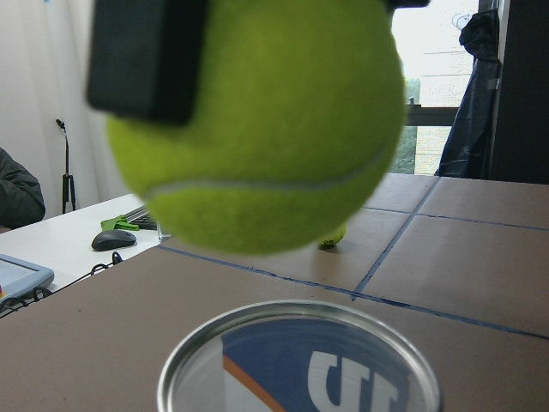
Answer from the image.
* **lens-to-surface at (19,392) distance:** 40cm.
* **measured depth of the surface at (322,84):** 13cm.
* **the surface at (158,65) depth (from camera):** 13cm.
* **farther from camera (the surface at (304,112) vs the surface at (189,312)):** The surface at (189,312).
* **depth to the surface at (425,200):** 101cm.
